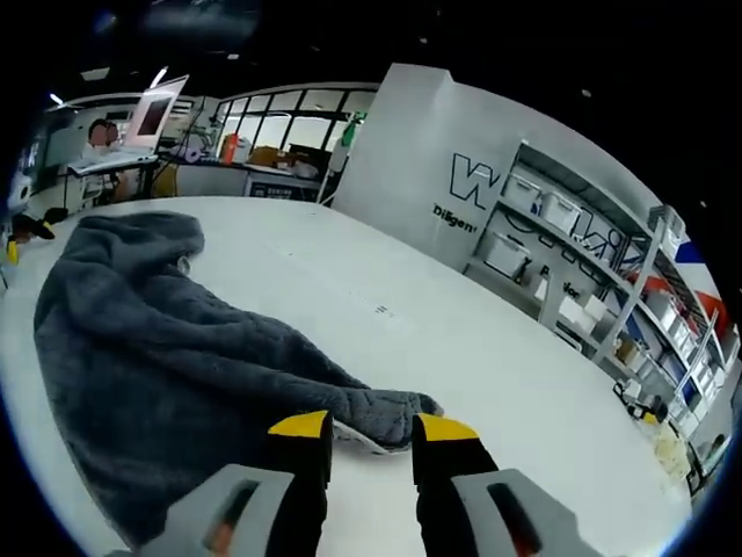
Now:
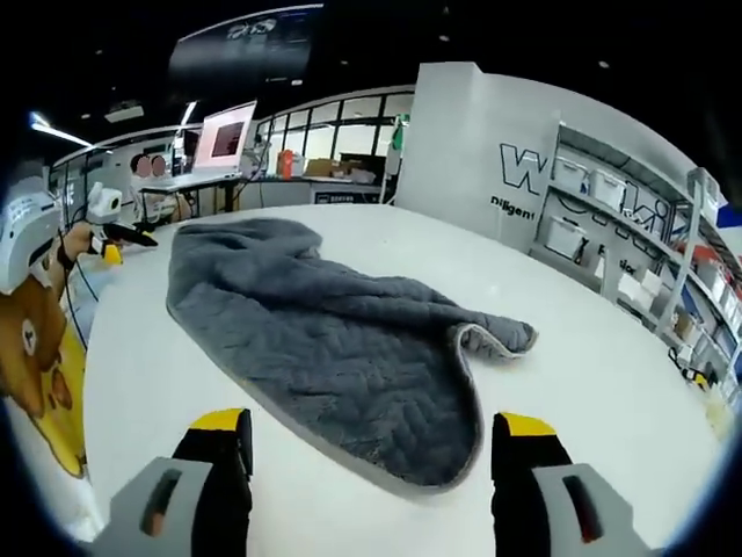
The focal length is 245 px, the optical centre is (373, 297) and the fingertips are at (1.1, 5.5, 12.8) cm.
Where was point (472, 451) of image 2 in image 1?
out of view
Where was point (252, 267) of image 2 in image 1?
[93, 290]
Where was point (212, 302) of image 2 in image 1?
[52, 334]
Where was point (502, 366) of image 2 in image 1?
[377, 462]
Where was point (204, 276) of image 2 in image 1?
[60, 295]
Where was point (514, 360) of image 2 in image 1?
[394, 457]
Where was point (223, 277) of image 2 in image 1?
[68, 301]
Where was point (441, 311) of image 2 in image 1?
[279, 386]
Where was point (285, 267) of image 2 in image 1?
[113, 296]
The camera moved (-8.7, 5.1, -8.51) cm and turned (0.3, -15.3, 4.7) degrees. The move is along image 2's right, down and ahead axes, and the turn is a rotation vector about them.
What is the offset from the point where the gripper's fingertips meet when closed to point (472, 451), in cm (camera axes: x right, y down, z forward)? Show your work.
Same point in image 1: out of view, so can't triangulate
Depth by eye: about 13.7 cm
Right of the camera: about 7.0 cm
Down from the camera: about 10.8 cm
Offset = (right, down, depth) - fingertips = (7.0, 10.8, 13.7) - (1.1, 5.5, 12.8) = (5.9, 5.3, 0.9) cm
Between the fingers? no
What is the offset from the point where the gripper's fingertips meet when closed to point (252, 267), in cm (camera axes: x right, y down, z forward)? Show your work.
Same point in image 1: (93, 290)
Lens distortion: too large to triangulate
Depth by eye: about 26.4 cm
Right of the camera: about -14.4 cm
Down from the camera: about -3.5 cm
Offset = (right, down, depth) - fingertips = (-14.4, -3.5, 26.4) - (1.1, 5.5, 12.8) = (-15.5, -9.0, 13.6) cm
Between the fingers? no
